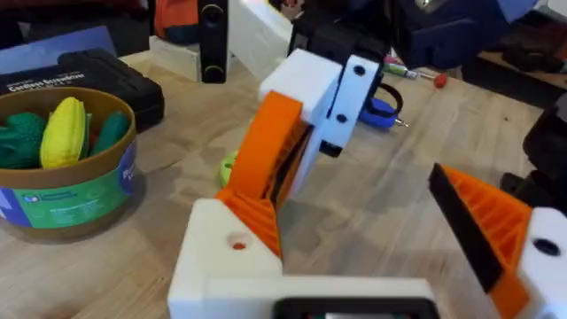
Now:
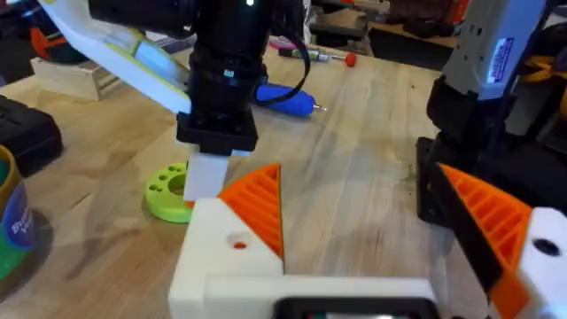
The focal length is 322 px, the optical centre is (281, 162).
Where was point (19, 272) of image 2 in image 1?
[117, 212]
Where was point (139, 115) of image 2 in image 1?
[229, 100]
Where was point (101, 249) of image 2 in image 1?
[182, 210]
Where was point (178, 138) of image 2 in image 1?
hidden
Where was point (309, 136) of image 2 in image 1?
[386, 149]
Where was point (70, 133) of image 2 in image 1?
[170, 105]
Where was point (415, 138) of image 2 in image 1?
[500, 173]
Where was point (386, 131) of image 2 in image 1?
[469, 159]
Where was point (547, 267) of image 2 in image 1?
on the gripper
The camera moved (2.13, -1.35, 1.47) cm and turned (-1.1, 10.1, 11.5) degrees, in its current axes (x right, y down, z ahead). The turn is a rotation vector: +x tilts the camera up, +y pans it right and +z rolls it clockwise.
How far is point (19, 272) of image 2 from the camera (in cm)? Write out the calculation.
Same point in image 1: (117, 212)
Lens distortion: small
With the camera's turn undone = (117, 212) rotated by (1.1, -10.1, -11.5) degrees = (54, 252)
Disparity in x = 54 - 19 = 35 px
Pixels from centre = 54 - 281 = -227 px
Depth = (focal length * move right - pixels from centre * move ahead) / disparity = (322 * 2.13 - (-227) * 1.47) / 35 = (685.86 - (-333.69)) / 35 = 1019.55 / 35 = 29.1 cm
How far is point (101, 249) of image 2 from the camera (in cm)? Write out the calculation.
Same point in image 1: (182, 210)
Lens distortion: small
With the camera's turn undone = (182, 210) rotated by (1.1, -10.1, -11.5) degrees = (129, 233)
Disparity in x = 129 - 101 = 28 px
Pixels from centre = 129 - 281 = -152 px
Depth = (focal length * move right - pixels from centre * move ahead) / disparity = (322 * 2.13 - (-152) * 1.47) / 28 = (685.86 - (-223.44)) / 28 = 909.3 / 28 = 32.5 cm
